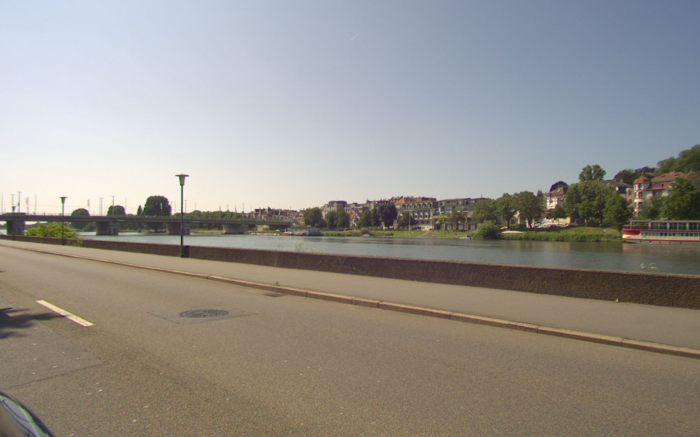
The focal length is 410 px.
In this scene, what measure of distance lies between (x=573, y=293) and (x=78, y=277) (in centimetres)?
1401

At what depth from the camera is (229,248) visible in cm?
1783

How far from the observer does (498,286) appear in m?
9.49

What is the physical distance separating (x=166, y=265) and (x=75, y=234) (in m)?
27.8

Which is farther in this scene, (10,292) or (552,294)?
(10,292)

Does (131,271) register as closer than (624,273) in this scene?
No

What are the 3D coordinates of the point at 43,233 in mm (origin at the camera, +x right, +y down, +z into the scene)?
(-30472, 1480, 40712)

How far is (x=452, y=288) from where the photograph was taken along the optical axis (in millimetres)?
9697

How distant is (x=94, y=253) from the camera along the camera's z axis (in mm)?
25568

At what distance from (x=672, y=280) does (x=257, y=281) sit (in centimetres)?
933

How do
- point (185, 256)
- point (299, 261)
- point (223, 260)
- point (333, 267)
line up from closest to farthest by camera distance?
1. point (333, 267)
2. point (299, 261)
3. point (223, 260)
4. point (185, 256)

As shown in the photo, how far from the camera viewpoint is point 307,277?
39.8 ft

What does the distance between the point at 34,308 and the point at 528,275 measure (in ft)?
32.3

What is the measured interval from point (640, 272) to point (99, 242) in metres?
31.0

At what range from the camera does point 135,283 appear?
11566mm

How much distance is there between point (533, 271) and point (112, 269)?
49.9ft

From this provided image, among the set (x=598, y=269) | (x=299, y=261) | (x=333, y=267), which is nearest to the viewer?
(x=598, y=269)

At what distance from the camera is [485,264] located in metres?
9.83

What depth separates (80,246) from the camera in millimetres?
30991

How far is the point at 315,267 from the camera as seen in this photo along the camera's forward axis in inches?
534

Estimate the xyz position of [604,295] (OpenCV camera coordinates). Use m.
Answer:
(5.03, 1.48, 8.03)

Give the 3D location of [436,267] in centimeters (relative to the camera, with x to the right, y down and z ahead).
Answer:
(225, 124, 1054)

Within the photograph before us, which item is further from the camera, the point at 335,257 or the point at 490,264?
the point at 335,257
